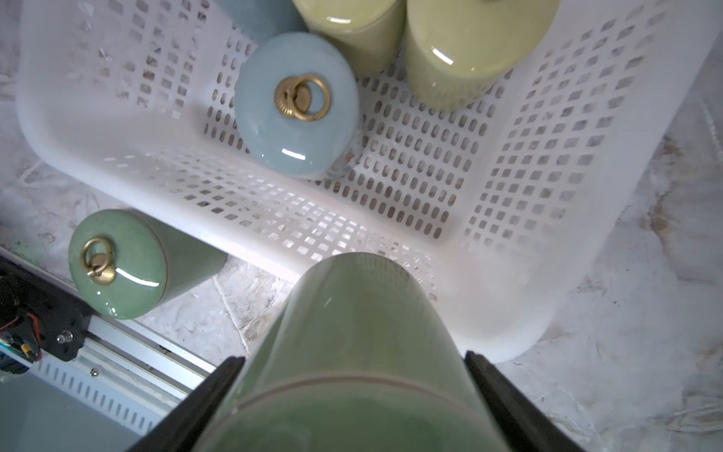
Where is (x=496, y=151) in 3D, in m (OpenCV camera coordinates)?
(0.123, -0.060, 0.222)

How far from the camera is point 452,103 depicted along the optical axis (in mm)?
200

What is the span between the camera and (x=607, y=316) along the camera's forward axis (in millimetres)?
239

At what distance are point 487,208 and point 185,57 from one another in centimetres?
28.3

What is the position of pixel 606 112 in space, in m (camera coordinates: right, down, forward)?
(0.141, -0.059, 0.142)

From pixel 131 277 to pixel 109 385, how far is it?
0.235 m

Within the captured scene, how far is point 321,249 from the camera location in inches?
6.69

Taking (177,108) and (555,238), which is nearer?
(555,238)

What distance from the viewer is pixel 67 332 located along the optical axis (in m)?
0.294

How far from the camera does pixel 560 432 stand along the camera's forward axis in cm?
6.2

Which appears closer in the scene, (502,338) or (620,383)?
(502,338)

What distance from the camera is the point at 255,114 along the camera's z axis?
6.07 inches

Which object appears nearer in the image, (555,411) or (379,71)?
(379,71)

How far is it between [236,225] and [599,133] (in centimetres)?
21.7

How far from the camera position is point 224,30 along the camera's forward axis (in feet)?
0.783

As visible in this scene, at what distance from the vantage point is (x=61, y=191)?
285 mm

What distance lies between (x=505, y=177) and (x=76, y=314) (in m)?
0.468

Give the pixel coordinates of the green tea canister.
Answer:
(352, 313)
